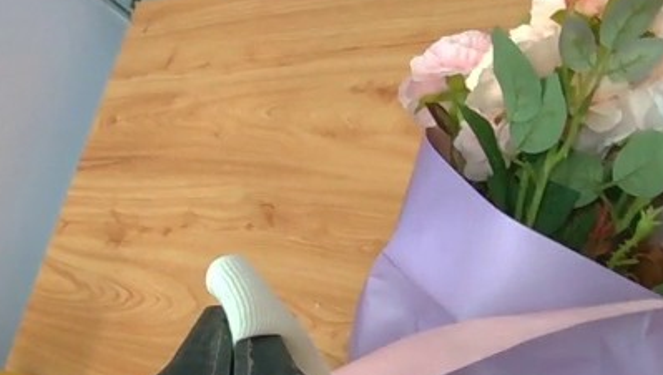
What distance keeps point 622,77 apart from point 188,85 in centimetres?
43.1

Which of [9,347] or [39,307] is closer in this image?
[39,307]

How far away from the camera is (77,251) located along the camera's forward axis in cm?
69.3

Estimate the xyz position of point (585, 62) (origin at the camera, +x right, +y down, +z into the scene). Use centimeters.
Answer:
(12.4, -6.1, 37.7)

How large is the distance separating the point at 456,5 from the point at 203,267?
28.5cm

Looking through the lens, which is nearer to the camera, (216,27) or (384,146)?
(384,146)

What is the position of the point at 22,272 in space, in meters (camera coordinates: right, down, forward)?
(-0.346, 0.095, 0.757)

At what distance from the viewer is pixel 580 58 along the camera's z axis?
378mm

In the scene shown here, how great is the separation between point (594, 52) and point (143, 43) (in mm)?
527

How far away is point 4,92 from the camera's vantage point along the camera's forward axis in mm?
738

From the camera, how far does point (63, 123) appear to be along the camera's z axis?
796 millimetres

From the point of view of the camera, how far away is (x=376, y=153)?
0.543m

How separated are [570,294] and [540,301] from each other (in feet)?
0.040

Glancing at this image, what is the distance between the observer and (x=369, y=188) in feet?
1.744

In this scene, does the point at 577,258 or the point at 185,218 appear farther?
the point at 185,218

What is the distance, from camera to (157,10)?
784mm

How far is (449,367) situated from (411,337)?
0.036 metres

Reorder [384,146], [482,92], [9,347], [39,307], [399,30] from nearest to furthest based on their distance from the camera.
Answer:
[482,92], [384,146], [399,30], [39,307], [9,347]

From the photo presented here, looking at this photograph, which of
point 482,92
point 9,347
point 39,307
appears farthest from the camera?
point 9,347

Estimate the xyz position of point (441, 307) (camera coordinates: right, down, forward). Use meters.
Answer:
(0.050, 0.056, 0.338)

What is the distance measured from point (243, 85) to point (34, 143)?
27.8 centimetres

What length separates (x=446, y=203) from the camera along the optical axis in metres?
0.348

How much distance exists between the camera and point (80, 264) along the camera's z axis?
26.88 inches
